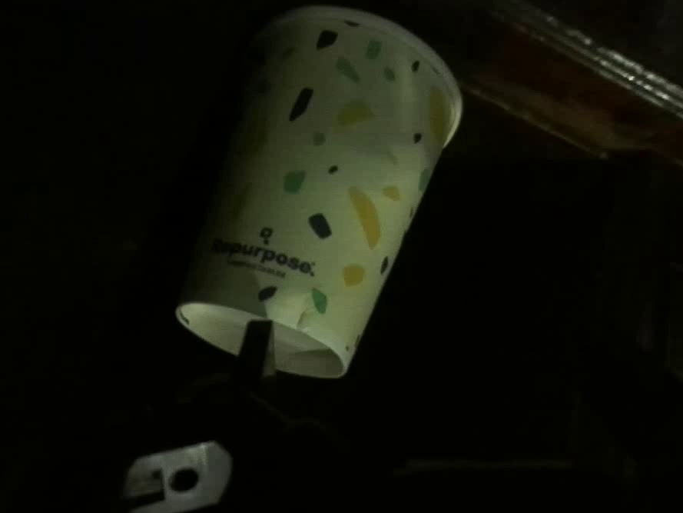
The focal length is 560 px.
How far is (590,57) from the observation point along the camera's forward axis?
0.631 feet

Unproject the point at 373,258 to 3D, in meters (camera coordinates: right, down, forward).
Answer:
(0.010, 0.001, 0.180)

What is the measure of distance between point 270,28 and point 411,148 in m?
0.06

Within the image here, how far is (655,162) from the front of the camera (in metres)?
0.22

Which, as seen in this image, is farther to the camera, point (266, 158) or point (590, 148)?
point (590, 148)

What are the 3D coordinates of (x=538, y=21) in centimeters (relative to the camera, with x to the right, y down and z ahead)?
(6.3, -7.6, 18.6)

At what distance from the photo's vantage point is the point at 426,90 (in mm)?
190

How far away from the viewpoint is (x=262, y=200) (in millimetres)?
171

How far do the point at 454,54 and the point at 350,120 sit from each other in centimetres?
5.3

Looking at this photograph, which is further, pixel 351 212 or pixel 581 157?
pixel 581 157

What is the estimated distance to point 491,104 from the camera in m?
0.22

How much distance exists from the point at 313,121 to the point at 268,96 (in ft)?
0.06

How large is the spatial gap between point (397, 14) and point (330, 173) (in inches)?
2.54

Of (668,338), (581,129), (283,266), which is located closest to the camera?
(283,266)

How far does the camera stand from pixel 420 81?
18.9 centimetres

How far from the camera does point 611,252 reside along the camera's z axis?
206 mm

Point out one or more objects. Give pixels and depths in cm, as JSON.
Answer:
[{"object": "white paper cup", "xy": [319, 162], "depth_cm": 17.3}]

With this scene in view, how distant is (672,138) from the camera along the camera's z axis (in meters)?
0.21
